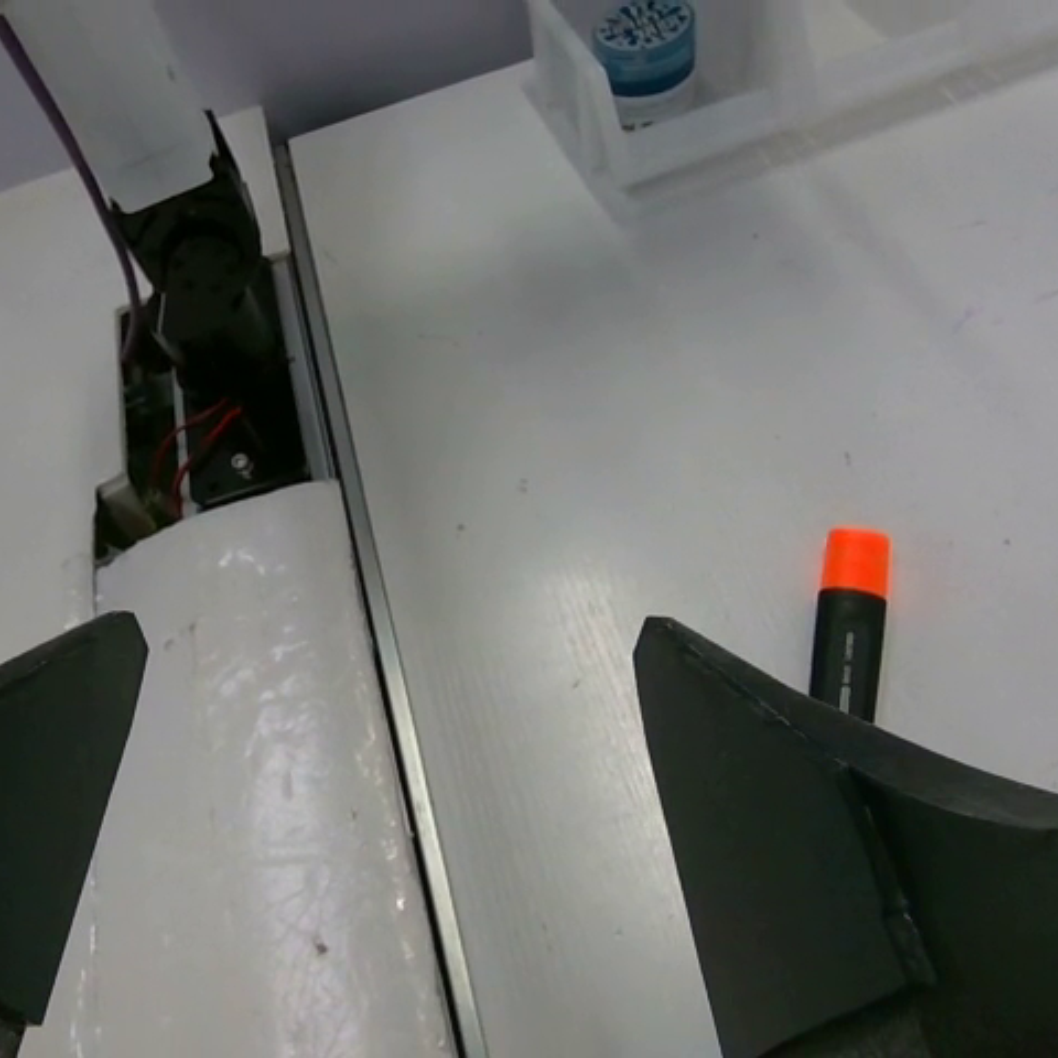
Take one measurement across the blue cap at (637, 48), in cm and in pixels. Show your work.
Actual size ≈ 6.2 cm
Edges: (594, 48), (695, 48)
Size in the image = 695 - 594 = 101 px
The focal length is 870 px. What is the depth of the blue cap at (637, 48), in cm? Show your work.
Depth = focal length * actual size / size in the image = 870 * 6.2 / 101 = 53.4 cm
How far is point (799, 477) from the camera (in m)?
0.43
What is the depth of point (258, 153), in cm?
67.2
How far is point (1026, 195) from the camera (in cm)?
49.3
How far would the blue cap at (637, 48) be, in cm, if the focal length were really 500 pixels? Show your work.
Depth = focal length * actual size / size in the image = 500 * 6.2 / 101 = 30.7 cm
